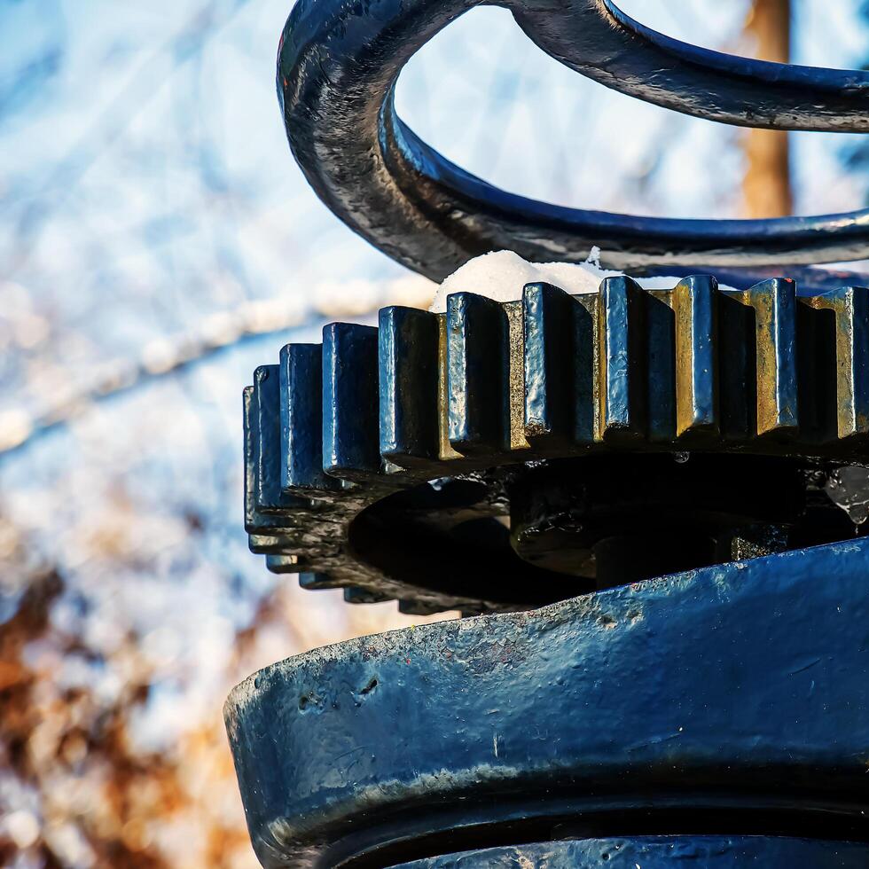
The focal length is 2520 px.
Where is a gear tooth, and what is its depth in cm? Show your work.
Location: (696, 358)
Endpoints: (693, 275), (698, 439)
Size in pixels = √((698 − 693)² + (439 − 275)²) = 164 px
Real size ≈ 5.1 cm
Distance from the camera = focal length × real size ÷ size in pixels = 2520 × 5.1 ÷ 164 = 78.4 cm
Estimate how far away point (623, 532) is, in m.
0.86
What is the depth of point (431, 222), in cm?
93.9
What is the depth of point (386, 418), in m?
0.79
